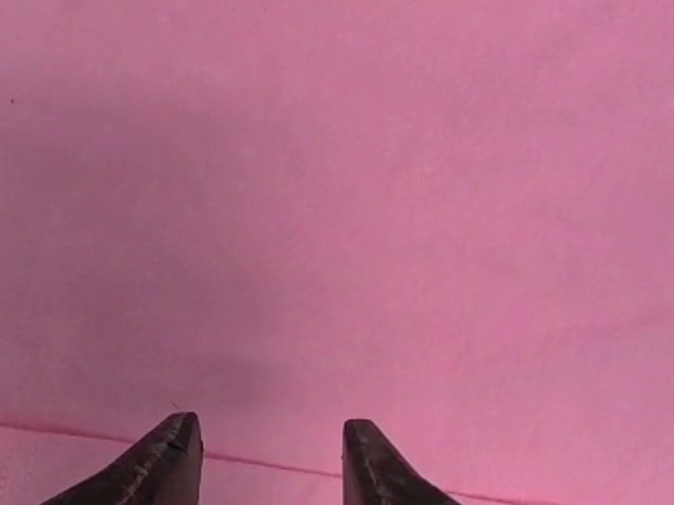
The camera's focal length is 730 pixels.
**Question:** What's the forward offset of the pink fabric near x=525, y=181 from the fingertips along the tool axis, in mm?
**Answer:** 72 millimeters

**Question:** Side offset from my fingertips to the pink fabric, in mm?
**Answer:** Right by 64 millimeters

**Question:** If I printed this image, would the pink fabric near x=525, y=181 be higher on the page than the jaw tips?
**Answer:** Yes

